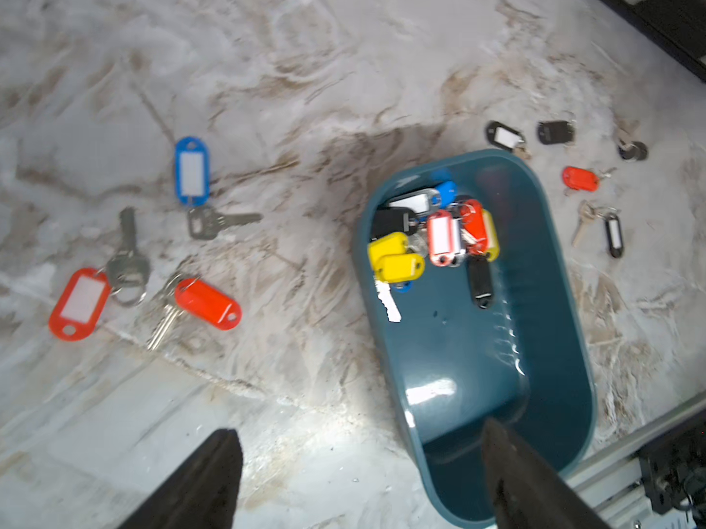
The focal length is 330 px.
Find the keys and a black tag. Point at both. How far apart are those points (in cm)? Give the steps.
Keys: at (436, 236), depth ~ 28.5 cm
Black tag: at (479, 281), depth ~ 30.6 cm
Offset across the image ~ 5.9 cm
Depth offset = 30.6 - 28.5 = 2.1 cm
Total distance = sqrt(offset across the image**2 + depth offset**2) = sqrt(5.9**2 + 2.1**2) = 6.3 cm
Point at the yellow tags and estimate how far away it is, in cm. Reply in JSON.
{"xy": [393, 259], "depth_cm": 26.6}
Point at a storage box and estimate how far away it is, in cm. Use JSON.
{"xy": [452, 352], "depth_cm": 29.8}
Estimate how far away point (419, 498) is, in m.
0.28
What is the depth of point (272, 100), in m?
0.26
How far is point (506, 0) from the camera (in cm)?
34.4
